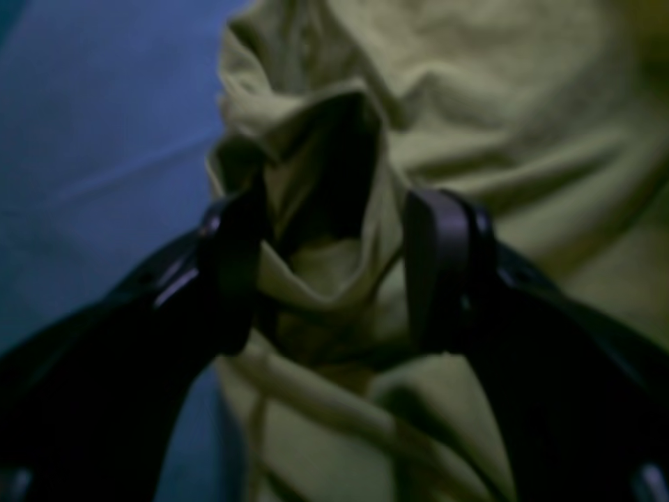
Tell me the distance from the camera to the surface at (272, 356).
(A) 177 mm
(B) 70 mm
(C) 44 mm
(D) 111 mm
(A)
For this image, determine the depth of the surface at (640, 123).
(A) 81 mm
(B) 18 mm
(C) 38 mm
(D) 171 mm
(D)
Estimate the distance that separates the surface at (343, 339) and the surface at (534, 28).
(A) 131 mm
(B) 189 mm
(B)
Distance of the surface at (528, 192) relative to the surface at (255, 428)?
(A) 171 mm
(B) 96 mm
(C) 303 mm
(A)
